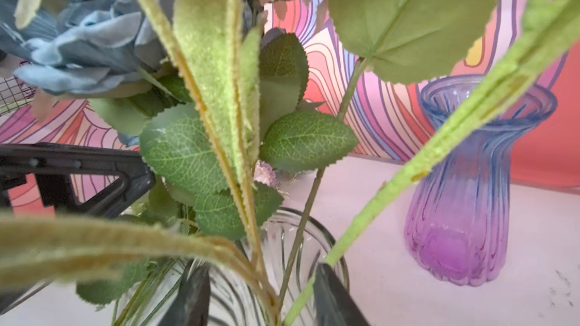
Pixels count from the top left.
my fingertips and the purple vase: how far apart? Use centimeters.

The gap between the jaw tips and the purple vase is about 28.5 centimeters.

